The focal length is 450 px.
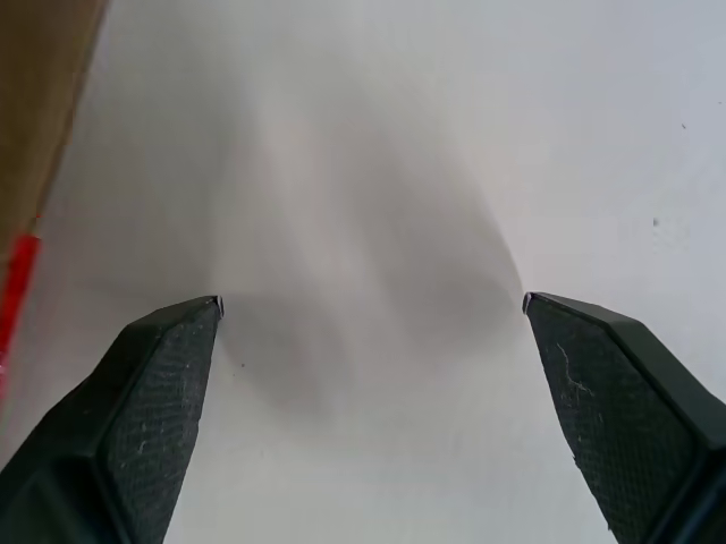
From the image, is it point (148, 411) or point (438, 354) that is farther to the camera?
point (438, 354)

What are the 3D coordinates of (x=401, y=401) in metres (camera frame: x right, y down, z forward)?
(0.012, 0.035, 0.113)

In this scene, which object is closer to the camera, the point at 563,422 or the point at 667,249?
the point at 563,422

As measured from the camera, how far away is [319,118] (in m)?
0.117

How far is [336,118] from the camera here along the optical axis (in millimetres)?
117

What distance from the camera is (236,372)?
11.0 centimetres

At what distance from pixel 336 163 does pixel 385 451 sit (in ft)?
0.245

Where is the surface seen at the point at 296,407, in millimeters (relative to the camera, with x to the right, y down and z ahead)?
(-14, 35, 111)

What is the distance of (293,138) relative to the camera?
0.116 metres

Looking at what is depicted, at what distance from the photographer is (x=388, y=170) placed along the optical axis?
11.7 centimetres

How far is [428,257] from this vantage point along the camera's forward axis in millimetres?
115

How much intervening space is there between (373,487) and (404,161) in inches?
3.32

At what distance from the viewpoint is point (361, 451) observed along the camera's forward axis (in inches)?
4.42

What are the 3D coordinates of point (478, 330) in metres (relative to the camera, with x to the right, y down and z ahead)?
(0.032, 0.017, 0.114)

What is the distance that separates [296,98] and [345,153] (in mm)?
19

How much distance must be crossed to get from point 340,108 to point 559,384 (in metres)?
0.084

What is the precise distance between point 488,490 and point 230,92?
0.395ft

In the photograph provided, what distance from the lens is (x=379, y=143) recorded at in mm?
118

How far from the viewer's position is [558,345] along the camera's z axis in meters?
0.088

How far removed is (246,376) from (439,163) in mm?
73
